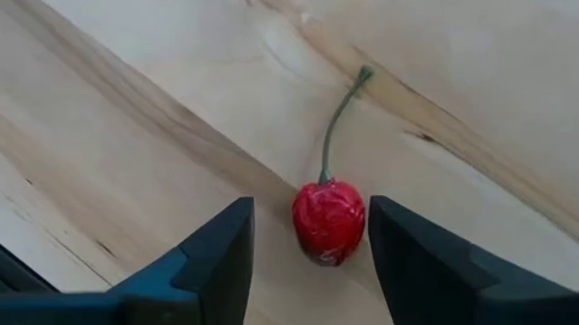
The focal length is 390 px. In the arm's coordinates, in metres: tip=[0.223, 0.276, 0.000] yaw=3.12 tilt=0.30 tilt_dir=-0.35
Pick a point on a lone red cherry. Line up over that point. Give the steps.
Lone red cherry: at (329, 223)
Where the gripper would land: (315, 214)
Error right in the picture ≈ 0.004 m
Error up in the picture ≈ -0.001 m
Picture right, in the arm's axes = (cos(yaw), sin(yaw)) = (cos(3.12), sin(3.12)) = (-1.000, 0.022)
Picture up, in the arm's axes = (-sin(yaw), cos(yaw)) = (-0.022, -1.000)
Move = error right × picture right + error up × picture up = 0.004 × (-1.000, 0.022) + (-0.001) × (-0.022, -1.000) = (-0.004, 0.001) m
Target = tip + move = (0.223, 0.276) + (-0.004, 0.001) = (0.219, 0.277) m
Distance to move = √((-0.004)² + 0.001²) = 0.004 m
Lined up before the move (within 0.02 m)? 0.004 < 0.02, so yes
